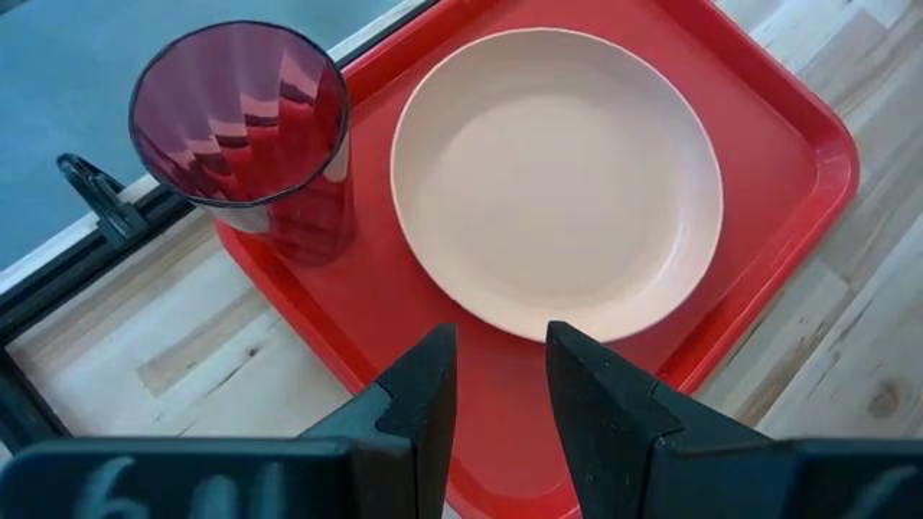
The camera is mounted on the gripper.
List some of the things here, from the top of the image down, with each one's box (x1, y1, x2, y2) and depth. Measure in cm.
1. red plastic tray: [219, 0, 858, 518], 41.1 cm
2. beige plate: [391, 29, 723, 342], 37.4 cm

